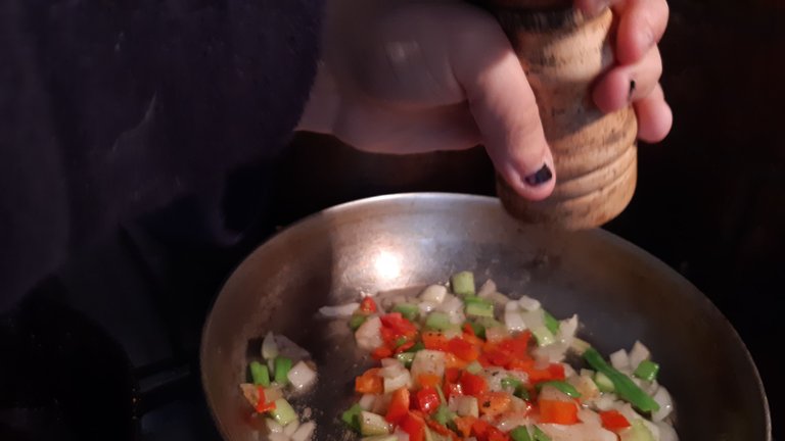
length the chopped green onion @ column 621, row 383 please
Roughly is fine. Probably 36 mm.
